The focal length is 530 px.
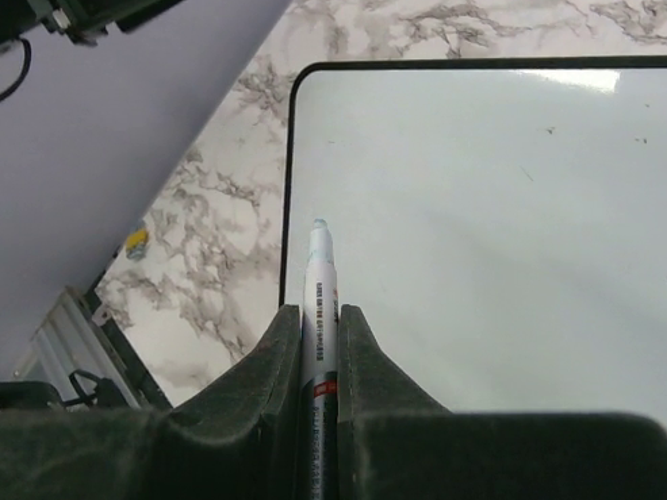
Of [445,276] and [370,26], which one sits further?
[370,26]

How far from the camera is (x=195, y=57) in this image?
2.386 ft

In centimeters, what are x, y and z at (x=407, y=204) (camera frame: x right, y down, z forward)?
(4.4, -2.7, 31.4)

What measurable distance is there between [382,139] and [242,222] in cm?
31.8

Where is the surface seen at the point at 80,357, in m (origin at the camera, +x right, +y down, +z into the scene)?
(-0.326, 0.139, 0.689)

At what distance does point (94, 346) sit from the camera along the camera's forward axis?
2.238 feet

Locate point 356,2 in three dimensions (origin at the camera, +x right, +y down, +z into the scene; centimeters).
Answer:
(2.8, -30.1, 63.9)

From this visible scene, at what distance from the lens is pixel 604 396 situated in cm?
25.6

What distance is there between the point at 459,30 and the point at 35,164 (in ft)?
1.724

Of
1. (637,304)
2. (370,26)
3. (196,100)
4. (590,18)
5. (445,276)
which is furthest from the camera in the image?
(196,100)

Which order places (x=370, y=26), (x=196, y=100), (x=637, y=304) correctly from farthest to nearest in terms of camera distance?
(x=196, y=100), (x=370, y=26), (x=637, y=304)

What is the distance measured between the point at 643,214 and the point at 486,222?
0.249ft

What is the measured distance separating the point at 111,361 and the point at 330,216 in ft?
1.425

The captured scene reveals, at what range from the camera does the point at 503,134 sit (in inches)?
10.71

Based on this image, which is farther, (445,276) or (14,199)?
(14,199)

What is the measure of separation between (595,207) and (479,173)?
62 millimetres

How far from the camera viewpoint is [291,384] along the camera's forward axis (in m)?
0.102

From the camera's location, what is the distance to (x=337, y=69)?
13.29 inches

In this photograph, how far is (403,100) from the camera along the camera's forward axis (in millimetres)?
308

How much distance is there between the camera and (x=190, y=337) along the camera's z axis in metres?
0.586

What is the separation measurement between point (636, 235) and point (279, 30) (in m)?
0.590

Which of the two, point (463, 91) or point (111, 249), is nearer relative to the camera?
point (463, 91)

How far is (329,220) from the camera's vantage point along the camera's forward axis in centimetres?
35.5
